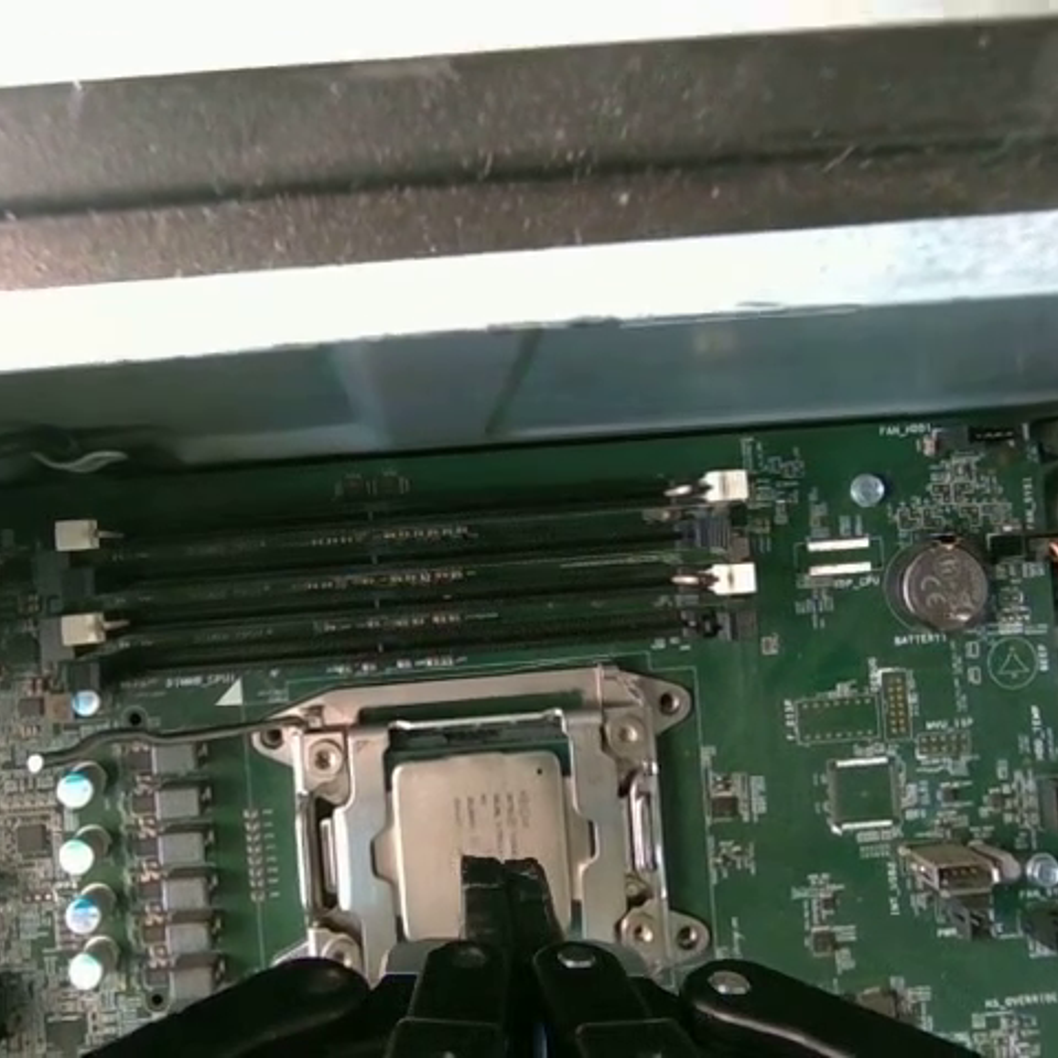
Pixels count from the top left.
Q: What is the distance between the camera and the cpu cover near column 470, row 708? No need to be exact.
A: 20 cm
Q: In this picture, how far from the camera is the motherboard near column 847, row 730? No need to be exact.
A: 21 cm
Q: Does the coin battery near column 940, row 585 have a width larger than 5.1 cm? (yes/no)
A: No
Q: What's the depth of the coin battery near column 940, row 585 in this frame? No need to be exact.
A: 20 cm
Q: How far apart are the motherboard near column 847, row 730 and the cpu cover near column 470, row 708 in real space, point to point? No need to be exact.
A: 9 cm
